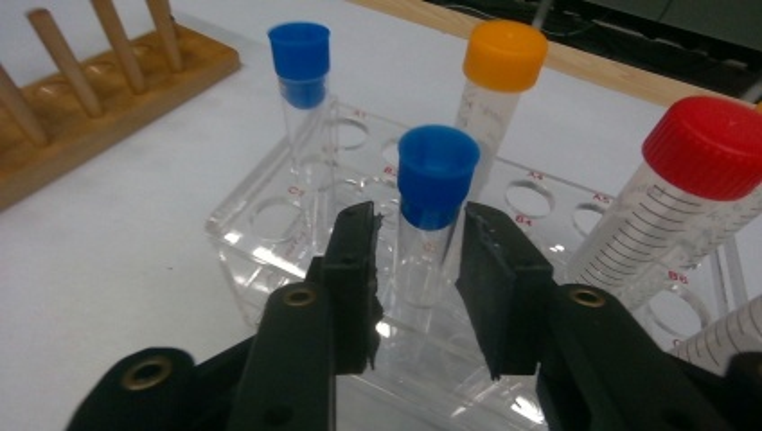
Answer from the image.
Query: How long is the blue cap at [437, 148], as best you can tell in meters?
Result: 0.018 metres.
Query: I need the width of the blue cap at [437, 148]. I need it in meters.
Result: 0.012 metres.
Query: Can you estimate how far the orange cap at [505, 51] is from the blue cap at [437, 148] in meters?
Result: 0.049 metres.
